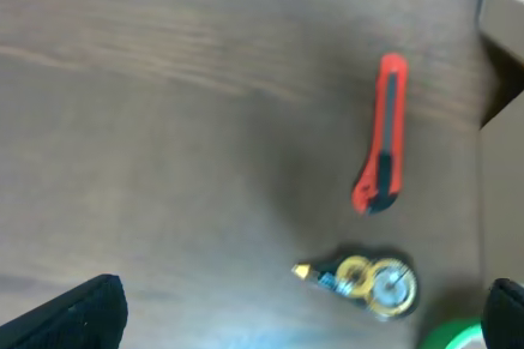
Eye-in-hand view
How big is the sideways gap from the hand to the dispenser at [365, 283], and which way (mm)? 52 mm to the right.
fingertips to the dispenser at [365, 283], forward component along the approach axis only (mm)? Approx. 167 mm.
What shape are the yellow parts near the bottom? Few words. Round, like rings
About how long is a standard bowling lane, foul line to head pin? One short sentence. It is about 18.3 metres (60 feet) long.
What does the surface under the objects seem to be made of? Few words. Wood, or something wood-like
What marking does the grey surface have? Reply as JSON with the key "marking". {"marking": "lighter streaks"}
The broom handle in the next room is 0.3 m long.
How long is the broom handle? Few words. 0.3 m
